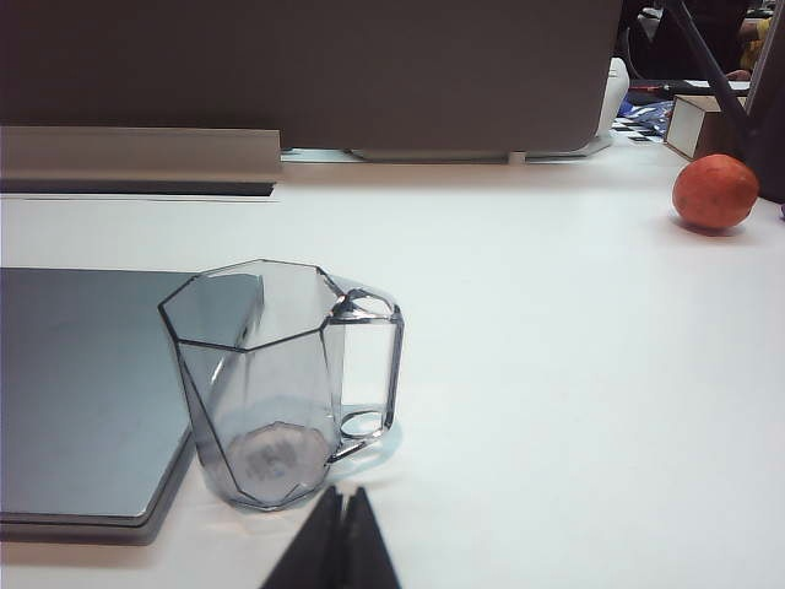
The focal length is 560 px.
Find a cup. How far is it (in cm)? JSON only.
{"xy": [272, 379], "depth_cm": 23.3}
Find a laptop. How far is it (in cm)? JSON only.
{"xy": [86, 393], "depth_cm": 31.8}
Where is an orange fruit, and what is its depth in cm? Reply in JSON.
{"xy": [714, 192], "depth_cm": 56.7}
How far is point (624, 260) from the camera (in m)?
0.530
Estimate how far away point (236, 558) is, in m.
0.252
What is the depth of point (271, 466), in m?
0.261
